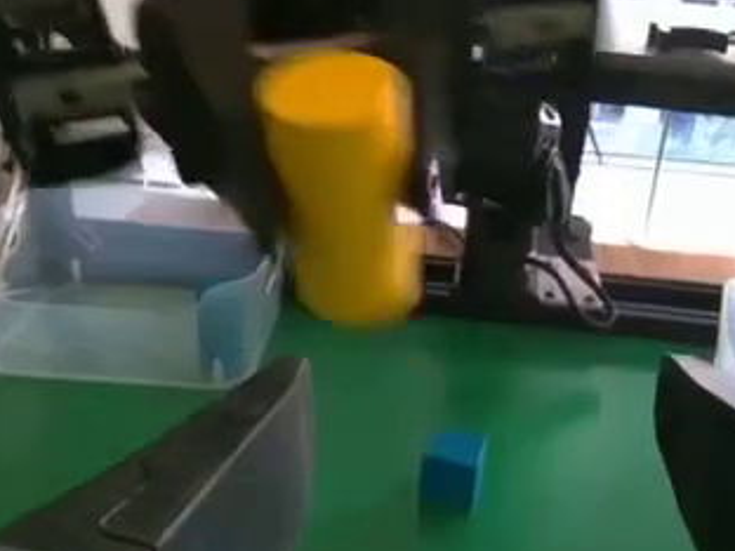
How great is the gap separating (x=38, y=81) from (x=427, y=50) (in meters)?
0.107

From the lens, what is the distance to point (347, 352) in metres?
0.545

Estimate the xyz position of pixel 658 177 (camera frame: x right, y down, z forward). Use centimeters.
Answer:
(123.0, -41.2, 315.5)

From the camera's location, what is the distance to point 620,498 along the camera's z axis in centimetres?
41.6

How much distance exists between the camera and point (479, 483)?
41.7cm

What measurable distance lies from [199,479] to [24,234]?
0.549 metres

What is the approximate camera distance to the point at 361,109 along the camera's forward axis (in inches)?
6.12

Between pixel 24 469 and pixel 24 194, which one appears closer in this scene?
pixel 24 469

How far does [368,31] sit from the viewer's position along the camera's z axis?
21.6 cm

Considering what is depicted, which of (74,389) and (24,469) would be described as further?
(74,389)

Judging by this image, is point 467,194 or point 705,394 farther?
point 467,194

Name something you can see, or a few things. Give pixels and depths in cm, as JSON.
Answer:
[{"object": "small blue block", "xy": [455, 472], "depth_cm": 39.8}]

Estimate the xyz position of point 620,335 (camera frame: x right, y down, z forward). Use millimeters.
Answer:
(193, 46, 572)

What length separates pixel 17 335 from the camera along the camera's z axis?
0.490m

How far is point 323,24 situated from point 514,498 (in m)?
0.292

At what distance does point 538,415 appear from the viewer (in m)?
0.481

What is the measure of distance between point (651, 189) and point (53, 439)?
9.870 feet

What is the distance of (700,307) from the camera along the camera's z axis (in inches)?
23.32
